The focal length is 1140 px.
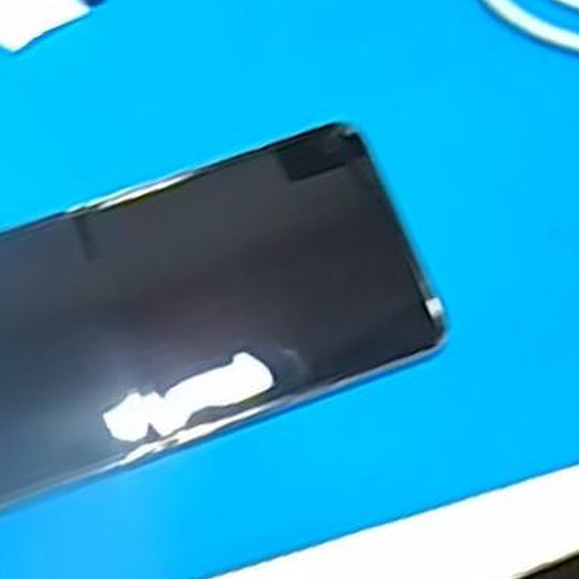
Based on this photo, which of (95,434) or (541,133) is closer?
(95,434)

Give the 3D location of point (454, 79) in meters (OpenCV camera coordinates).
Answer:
(0.048, -0.062, 0.341)

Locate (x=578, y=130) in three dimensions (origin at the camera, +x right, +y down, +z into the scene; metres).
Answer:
(0.084, -0.047, 0.344)

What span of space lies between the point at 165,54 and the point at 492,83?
9.7 centimetres

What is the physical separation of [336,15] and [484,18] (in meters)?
0.04

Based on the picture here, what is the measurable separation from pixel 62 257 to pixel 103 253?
0.46 inches

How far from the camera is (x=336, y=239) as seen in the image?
0.32 metres

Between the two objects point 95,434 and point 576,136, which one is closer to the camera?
point 95,434

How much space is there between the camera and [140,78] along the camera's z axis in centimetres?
33.1

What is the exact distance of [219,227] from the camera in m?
0.32

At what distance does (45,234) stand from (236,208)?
55mm

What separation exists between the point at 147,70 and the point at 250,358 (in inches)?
3.54

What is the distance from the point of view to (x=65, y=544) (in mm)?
321

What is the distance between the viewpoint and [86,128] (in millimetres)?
328

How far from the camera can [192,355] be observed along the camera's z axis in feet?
1.05

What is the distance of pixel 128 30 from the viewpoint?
0.33 m

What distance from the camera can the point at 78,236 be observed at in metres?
0.32

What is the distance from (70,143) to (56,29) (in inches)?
1.35

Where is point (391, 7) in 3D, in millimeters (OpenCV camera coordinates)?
(30, -84, 340)

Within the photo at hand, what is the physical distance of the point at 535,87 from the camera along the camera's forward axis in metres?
0.34
